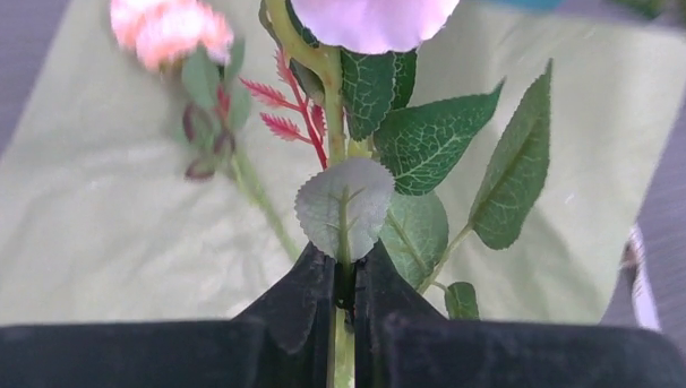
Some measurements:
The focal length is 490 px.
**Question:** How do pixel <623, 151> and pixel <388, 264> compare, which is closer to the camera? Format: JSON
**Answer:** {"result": "pixel <388, 264>"}

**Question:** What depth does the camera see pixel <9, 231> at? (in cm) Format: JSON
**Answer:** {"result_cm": 38.7}

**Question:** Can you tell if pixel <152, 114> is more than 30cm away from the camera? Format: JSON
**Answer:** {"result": true}

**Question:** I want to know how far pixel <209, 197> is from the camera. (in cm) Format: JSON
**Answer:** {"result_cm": 42.7}

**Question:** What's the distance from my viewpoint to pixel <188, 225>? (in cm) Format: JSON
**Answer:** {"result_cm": 42.1}

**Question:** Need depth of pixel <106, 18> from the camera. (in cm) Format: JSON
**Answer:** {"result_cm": 42.0}

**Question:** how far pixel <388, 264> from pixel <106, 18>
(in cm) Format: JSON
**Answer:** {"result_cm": 40.7}

